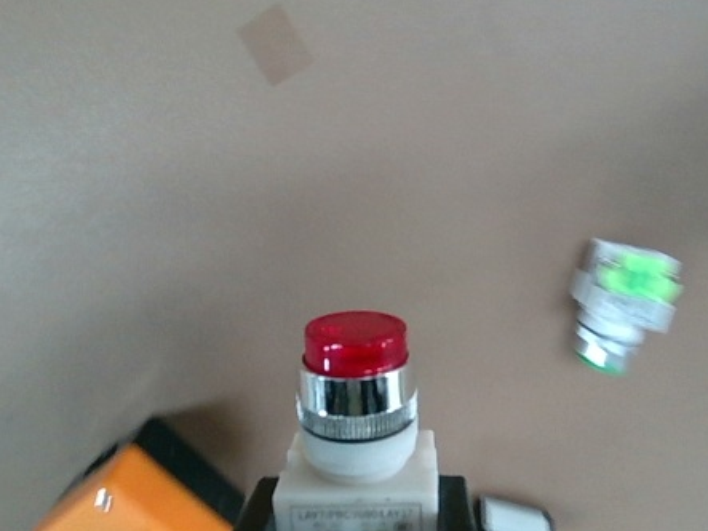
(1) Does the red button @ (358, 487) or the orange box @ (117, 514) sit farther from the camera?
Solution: the orange box
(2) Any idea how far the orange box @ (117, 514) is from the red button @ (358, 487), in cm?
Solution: approximately 20.7 cm
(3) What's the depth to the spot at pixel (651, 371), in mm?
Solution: approximately 331 mm
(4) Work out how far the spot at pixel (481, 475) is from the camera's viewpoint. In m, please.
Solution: approximately 0.357 m
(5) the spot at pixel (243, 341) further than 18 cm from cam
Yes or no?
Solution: yes
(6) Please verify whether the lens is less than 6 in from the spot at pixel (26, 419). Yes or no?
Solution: no
